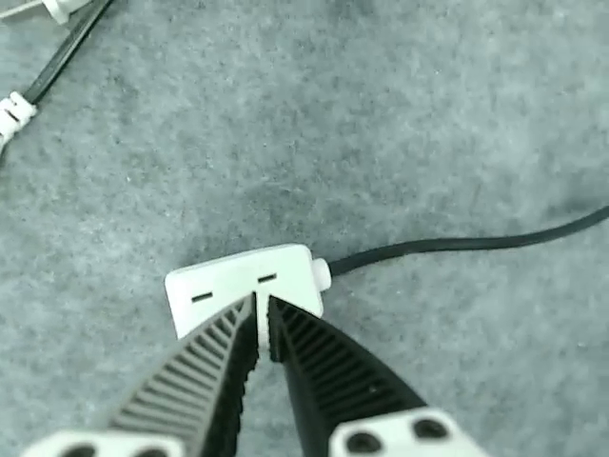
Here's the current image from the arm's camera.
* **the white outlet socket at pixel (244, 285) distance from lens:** 13.1 centimeters
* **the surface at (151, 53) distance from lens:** 13.4 centimeters
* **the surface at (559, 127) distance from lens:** 15.4 centimeters
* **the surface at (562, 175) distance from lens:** 15.7 centimeters
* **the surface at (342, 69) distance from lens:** 14.1 centimeters
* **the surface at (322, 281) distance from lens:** 14.4 centimeters
